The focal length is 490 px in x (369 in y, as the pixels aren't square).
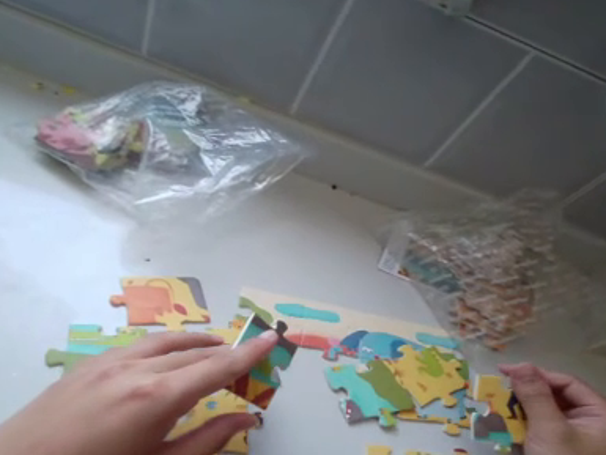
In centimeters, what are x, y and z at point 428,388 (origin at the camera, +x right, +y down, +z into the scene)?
(10.0, 16.9, 36.7)

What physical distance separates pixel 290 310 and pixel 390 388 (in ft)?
0.369

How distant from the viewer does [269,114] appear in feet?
1.668

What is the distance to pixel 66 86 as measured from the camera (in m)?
0.525

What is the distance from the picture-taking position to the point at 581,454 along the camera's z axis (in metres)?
0.275

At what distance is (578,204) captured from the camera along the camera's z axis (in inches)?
22.89

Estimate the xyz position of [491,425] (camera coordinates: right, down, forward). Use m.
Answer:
(0.127, 0.176, 0.305)

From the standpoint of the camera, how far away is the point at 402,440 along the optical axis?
32.1 cm

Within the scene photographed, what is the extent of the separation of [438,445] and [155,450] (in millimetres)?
234

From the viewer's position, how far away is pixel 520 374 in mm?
318

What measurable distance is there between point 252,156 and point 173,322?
0.605ft

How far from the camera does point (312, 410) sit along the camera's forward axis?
31.6 cm

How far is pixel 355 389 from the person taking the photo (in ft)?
1.115

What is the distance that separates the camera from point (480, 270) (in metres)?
0.446

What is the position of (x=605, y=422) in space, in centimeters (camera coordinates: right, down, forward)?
(19.6, 16.5, 29.6)
